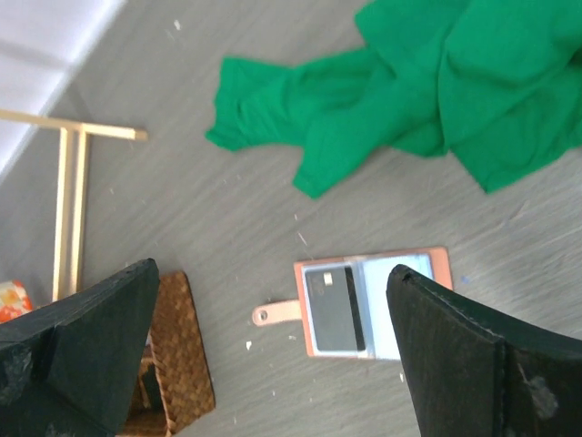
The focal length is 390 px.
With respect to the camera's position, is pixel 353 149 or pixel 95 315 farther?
pixel 353 149

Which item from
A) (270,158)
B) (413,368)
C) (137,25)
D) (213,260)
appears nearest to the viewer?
(413,368)

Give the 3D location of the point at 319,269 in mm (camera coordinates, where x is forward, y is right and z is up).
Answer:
(413, 30, -54)

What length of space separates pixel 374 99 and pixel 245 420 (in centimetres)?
40.4

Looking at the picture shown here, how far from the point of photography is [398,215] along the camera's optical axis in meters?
0.379

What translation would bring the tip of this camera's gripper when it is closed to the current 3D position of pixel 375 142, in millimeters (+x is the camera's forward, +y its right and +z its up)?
(195, 81, 86)

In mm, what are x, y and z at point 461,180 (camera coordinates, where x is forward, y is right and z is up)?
(350, 150, 33)

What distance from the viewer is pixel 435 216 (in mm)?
362

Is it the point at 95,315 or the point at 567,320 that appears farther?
the point at 567,320

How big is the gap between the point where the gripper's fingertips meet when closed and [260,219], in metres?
0.312

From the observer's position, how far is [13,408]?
0.067 meters

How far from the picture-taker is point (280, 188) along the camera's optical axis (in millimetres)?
443

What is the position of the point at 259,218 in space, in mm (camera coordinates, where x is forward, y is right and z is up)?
(460, -37, 0)

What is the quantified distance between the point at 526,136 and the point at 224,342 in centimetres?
39.5

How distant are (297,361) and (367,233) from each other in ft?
0.555

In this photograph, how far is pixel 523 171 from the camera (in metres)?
0.323

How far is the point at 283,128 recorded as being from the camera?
16.31 inches

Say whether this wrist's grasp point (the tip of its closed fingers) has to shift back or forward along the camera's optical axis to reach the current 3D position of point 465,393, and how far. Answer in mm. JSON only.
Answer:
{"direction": "back", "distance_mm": 60}

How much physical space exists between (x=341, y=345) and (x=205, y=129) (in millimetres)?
304

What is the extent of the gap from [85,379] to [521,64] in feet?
0.984

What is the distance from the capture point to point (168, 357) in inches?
18.22

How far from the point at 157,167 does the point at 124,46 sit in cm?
19.1

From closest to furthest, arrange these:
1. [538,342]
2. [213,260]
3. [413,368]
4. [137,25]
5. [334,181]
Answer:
[538,342] < [413,368] < [334,181] < [213,260] < [137,25]

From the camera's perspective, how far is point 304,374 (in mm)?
440

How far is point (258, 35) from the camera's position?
447 millimetres

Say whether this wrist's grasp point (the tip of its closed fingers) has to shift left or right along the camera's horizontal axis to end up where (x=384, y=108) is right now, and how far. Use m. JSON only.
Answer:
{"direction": "right", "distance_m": 0.084}

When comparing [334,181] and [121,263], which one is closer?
[334,181]
